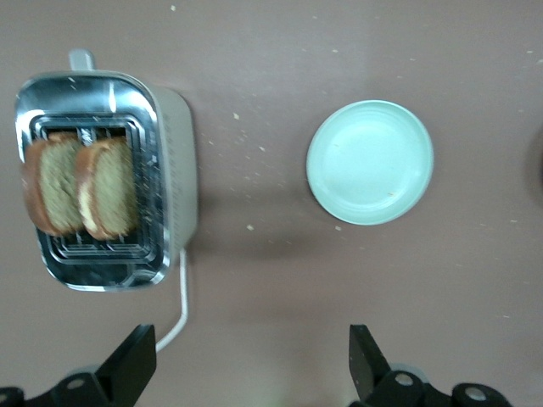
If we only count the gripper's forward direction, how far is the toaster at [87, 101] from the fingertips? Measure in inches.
7.4 in.

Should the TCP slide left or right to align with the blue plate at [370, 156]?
Right.

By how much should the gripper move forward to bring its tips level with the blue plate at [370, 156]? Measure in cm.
38.7 cm.

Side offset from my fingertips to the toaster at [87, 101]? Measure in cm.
Left: 18.3 cm.

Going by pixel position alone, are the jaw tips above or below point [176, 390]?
Above.

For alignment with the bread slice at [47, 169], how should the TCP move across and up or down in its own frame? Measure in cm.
Left: 21.5 cm; up: 8.6 cm.

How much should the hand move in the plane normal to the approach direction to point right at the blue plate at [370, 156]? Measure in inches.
Right: 6.6 in; up: 4.4 in.

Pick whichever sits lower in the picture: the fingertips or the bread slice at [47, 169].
The fingertips.

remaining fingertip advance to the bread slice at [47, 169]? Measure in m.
0.167 m.

